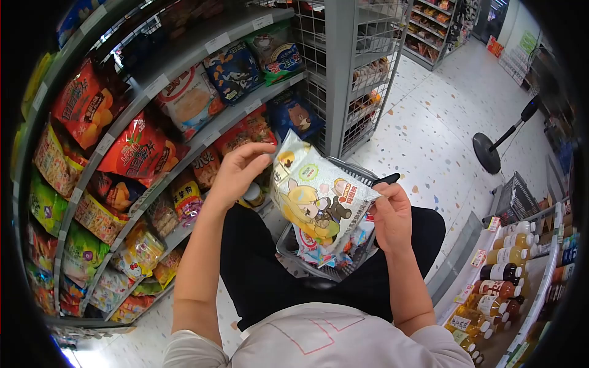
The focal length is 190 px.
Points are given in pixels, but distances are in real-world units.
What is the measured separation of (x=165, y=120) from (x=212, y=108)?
0.164 meters

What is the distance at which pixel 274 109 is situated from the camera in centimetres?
61.3

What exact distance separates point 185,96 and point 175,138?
0.131 meters

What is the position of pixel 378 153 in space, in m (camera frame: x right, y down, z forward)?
(0.486, -0.185, 1.065)

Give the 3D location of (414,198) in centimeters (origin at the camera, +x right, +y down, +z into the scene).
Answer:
(68.0, 8.3, 95.1)

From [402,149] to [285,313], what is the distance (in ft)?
3.699

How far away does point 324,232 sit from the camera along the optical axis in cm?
32.3

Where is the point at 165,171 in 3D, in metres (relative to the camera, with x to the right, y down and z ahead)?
(-0.338, -0.030, 0.394)

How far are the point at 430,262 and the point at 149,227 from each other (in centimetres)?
94.8

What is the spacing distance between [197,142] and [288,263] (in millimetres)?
686

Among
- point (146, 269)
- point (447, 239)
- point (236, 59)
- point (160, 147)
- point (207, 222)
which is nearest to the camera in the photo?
point (207, 222)

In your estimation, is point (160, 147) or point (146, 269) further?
point (146, 269)

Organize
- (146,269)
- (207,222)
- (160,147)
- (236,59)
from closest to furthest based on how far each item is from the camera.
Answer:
(207,222) < (160,147) < (236,59) < (146,269)

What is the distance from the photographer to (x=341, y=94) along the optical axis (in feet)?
1.644

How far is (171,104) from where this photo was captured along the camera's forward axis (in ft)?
1.167

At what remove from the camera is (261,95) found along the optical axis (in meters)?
0.499

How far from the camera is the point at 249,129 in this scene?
64.2 centimetres

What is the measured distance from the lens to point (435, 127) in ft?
3.747

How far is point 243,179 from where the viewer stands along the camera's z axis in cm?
29.2

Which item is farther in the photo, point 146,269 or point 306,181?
point 146,269

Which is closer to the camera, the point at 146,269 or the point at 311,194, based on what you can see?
the point at 311,194

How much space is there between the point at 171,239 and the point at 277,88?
66.4cm

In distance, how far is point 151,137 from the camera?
30.5 cm
